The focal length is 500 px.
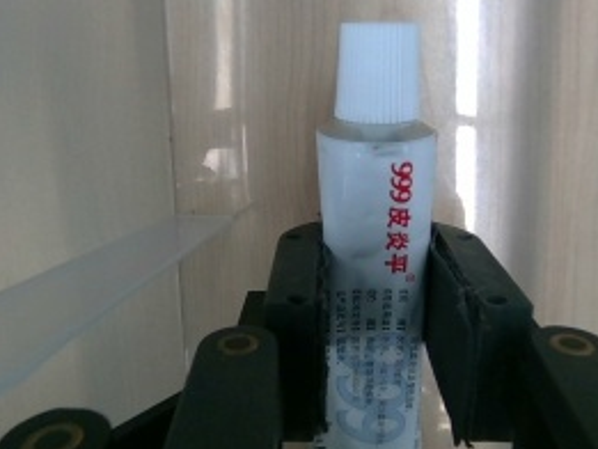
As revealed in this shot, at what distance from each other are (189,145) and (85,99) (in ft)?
0.09

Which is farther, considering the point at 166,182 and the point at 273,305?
the point at 166,182

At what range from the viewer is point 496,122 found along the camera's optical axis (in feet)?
0.40

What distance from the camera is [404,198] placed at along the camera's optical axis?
8.6 centimetres

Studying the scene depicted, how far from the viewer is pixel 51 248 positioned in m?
0.14

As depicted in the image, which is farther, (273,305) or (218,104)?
(218,104)

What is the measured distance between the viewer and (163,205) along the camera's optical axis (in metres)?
0.13

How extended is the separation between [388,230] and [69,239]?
0.306ft

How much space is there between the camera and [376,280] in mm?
90

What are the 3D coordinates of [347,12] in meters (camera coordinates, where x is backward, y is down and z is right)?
(-0.121, -0.051, 0.012)

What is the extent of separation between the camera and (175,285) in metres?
0.14

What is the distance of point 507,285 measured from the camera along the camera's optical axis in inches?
3.06

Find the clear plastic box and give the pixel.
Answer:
(19, 303)

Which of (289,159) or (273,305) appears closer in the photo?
(273,305)

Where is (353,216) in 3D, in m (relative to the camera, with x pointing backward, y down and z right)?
(-0.088, -0.001, 0.010)

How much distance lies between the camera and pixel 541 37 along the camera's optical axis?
0.12 metres

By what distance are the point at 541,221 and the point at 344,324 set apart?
6.7 cm
